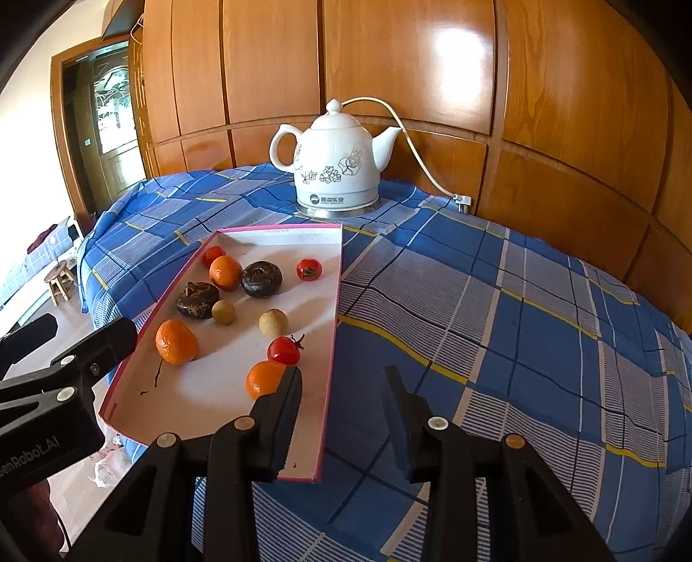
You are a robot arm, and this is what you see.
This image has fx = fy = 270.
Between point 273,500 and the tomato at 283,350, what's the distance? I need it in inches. 4.4
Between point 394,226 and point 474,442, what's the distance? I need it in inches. 14.1
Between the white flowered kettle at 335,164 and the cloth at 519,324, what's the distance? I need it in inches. 13.1
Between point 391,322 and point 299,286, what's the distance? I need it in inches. 4.2
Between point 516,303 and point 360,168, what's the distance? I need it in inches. 11.6
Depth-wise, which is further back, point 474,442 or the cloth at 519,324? cloth at 519,324
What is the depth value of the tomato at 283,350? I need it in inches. 7.8
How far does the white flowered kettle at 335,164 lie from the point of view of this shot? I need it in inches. 14.4
